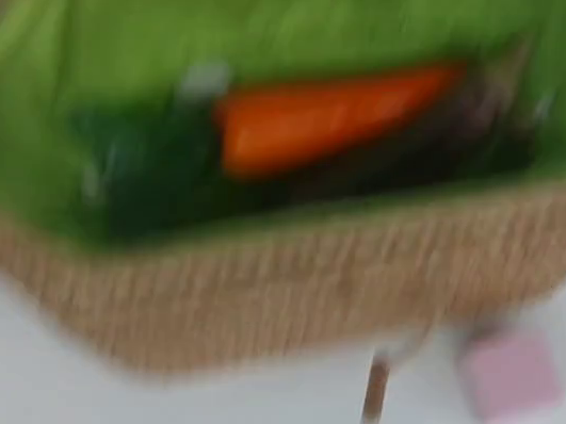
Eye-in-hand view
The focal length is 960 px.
As far as I can tell, the spot at (x=140, y=360) is 0.408 meters from the camera.
Measured point to point, the spot at (x=100, y=237) and the spot at (x=192, y=7) are 0.106 meters apart.
Measured point to point, the spot at (x=140, y=360) and the spot at (x=98, y=206) are 0.068 meters apart.
Comparing the spot at (x=350, y=76) and the spot at (x=506, y=242), the smaller distance from the camera belongs to the spot at (x=506, y=242).
In camera coordinates, the spot at (x=98, y=206) has a depth of 0.422 meters.
The camera sees the spot at (x=100, y=237) at a depth of 0.410 meters.
The distance from the camera to the spot at (x=452, y=101) is 0.430 meters.
The spot at (x=192, y=7) lies at roughly 0.430 meters from the camera.
